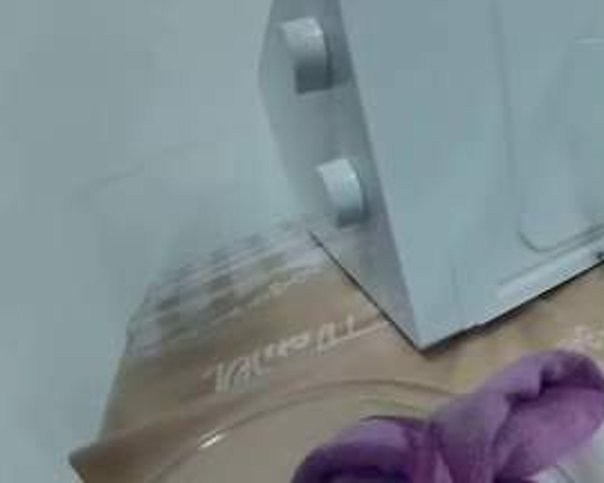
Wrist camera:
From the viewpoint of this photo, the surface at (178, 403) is 10.1 inches away.
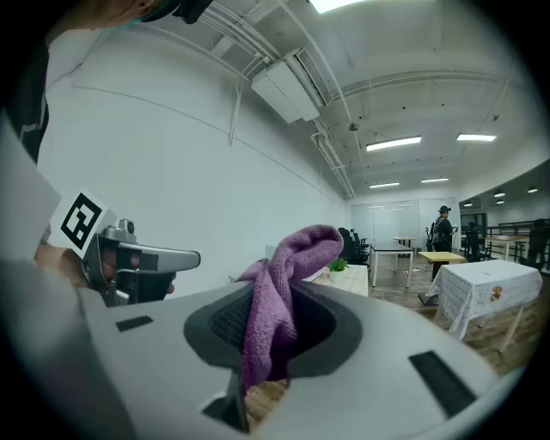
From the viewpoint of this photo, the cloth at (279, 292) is 3.2 inches away.
